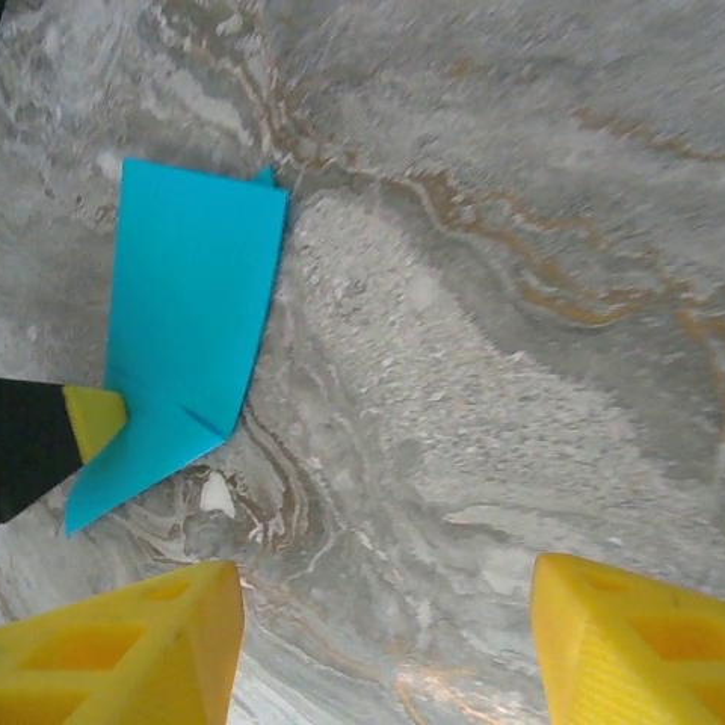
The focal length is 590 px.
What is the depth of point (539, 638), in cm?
9.1
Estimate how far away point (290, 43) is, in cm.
23.6
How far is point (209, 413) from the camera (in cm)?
25.2
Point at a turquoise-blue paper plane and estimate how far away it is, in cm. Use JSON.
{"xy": [200, 234], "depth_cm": 25.5}
